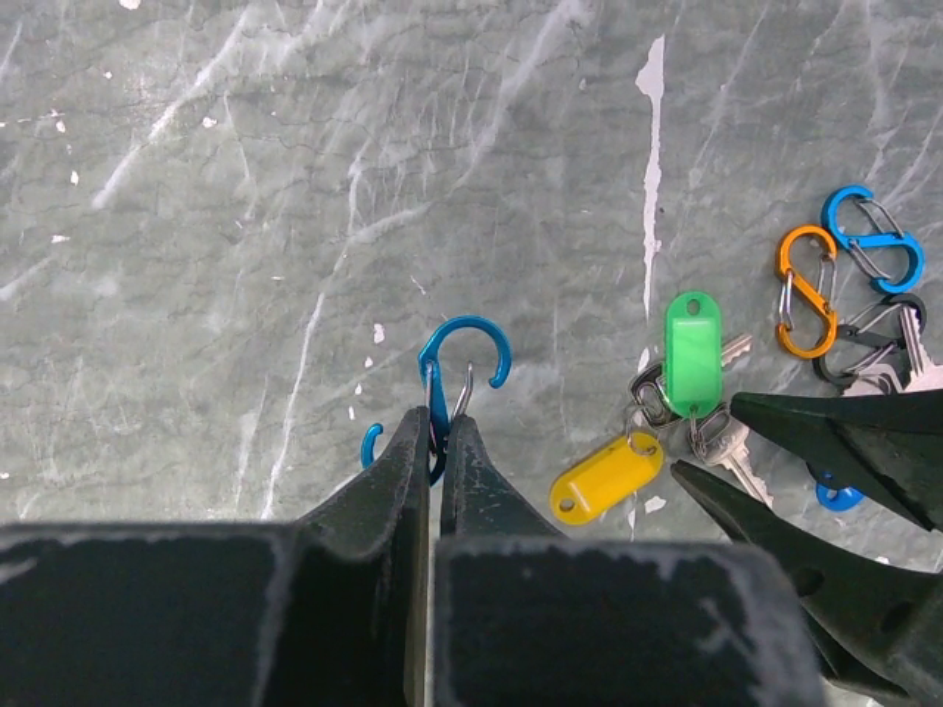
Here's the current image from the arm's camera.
Query: Looking at the front of a transparency of this image, is the blue S-shaped clip @ <886, 239> on the right or left of the green tag @ <693, 317>?
Result: Right.
Query: Which direction, as seen by the camera, would carry the yellow tag @ <616, 470> toward the blue S-shaped clip @ <886, 239> rather than away from it: right or left?
Result: Right.
Query: Is the yellow tag @ <616, 470>'s pixel column index in the image lower than the orange clip @ <793, 280>'s?
Result: Yes.
